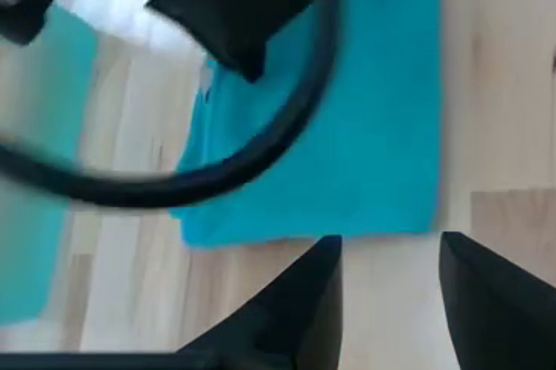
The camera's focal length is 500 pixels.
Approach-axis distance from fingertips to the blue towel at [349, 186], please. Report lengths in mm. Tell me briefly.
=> Around 117 millimeters forward.
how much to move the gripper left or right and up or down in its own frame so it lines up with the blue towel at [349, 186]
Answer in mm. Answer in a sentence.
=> To line the gripper up with the blue towel at [349, 186] in its own frame, it should move 7 millimeters to the left and 30 millimeters down.
